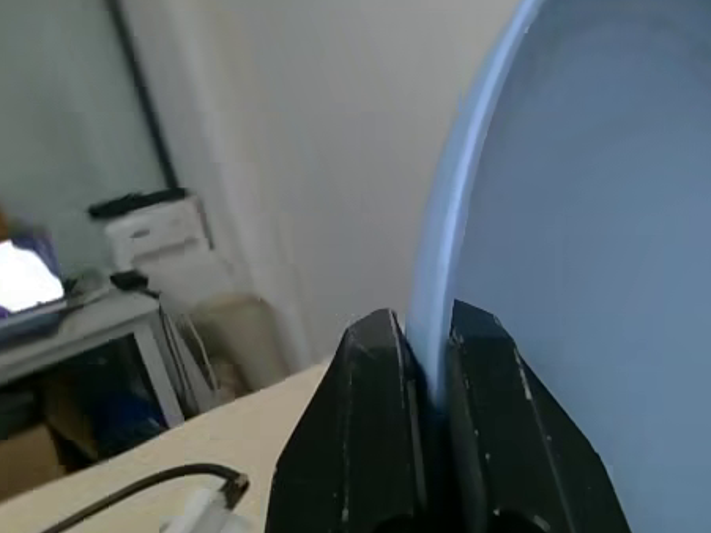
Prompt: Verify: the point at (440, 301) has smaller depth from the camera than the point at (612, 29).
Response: yes

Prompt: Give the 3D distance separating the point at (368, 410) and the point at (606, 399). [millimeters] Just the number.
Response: 85

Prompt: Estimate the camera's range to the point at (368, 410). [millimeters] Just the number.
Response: 69

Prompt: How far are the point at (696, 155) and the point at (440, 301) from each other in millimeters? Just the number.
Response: 115

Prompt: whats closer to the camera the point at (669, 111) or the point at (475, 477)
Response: point at (475, 477)

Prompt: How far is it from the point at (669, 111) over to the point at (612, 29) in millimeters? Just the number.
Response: 33

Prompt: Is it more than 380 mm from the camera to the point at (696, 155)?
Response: no

